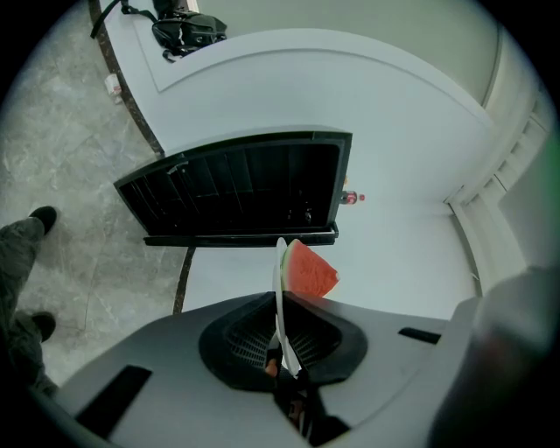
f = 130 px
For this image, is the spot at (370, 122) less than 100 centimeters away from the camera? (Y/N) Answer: Y
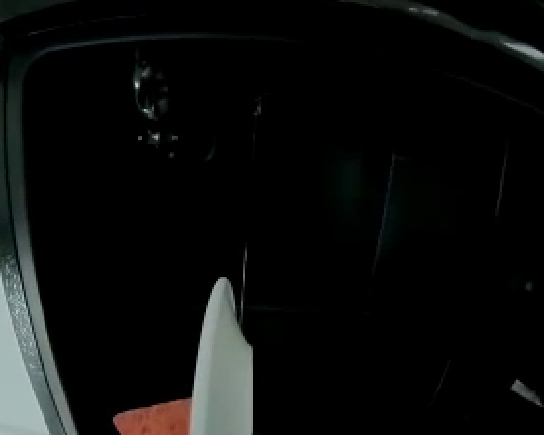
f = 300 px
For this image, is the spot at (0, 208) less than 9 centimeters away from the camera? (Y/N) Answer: N
